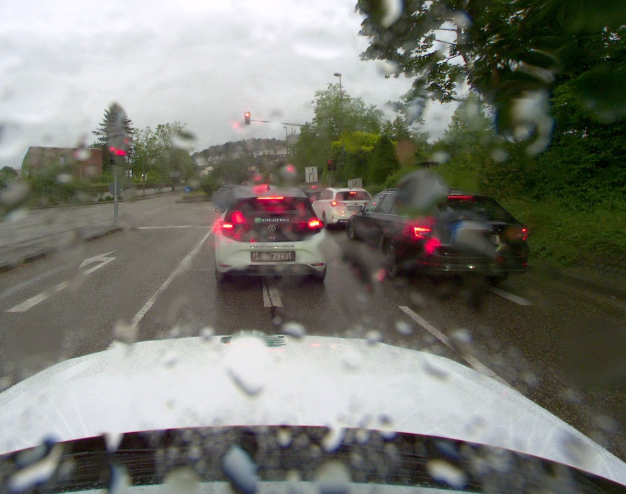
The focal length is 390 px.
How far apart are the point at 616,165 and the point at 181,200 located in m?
29.9

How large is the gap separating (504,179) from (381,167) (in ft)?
49.4

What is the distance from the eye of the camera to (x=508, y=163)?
11.3m

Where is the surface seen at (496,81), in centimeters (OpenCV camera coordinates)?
(520, -481, 1198)

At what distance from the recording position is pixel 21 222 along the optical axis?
17.6 meters

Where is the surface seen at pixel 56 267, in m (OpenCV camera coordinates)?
(-5.06, 0.44, 7.16)

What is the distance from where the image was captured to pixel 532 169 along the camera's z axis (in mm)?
11617

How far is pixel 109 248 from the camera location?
9584 mm

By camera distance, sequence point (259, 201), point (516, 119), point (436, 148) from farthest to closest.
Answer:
point (436, 148) > point (516, 119) > point (259, 201)

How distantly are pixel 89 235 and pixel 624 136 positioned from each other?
1332 cm

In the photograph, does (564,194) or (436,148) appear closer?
(564,194)

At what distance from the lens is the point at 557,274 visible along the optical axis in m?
7.66

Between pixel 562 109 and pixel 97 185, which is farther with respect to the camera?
pixel 97 185

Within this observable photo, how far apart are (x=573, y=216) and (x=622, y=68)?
10.4 feet

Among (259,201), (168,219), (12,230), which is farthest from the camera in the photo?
(168,219)

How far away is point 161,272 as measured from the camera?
6833 mm

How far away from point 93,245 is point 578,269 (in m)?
10.5

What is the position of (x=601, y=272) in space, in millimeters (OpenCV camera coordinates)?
(4457, 311, 7306)

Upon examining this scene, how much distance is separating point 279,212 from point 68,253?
589 centimetres

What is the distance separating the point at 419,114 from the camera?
51.5 ft

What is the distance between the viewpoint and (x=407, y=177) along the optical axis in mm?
21841

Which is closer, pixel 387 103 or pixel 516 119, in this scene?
pixel 516 119

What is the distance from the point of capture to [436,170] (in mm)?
22302
